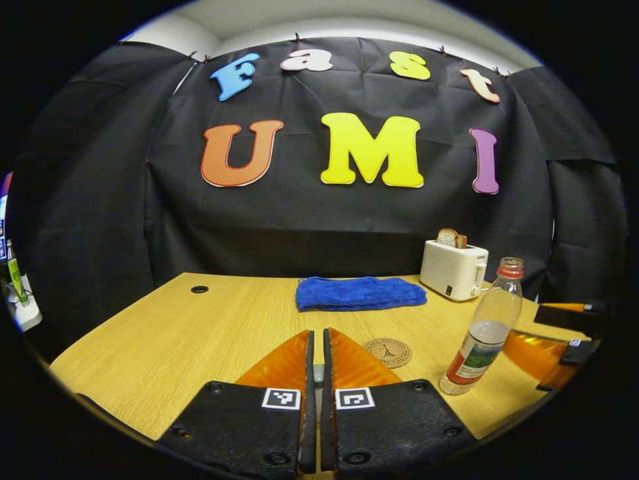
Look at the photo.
**Question:** What's the depth to the point at [292, 387]? No need to be exact. Write numbers in words.
**Answer:** seven centimetres

**Question:** What's the depth to the point at [441, 354]? No need to be exact. Write numbers in words.
**Answer:** twenty-seven centimetres

**Question:** What's the depth to the light wood-grain table located at [177, 333]? No need to be exact. Write numbers in words.
**Answer:** thirty centimetres

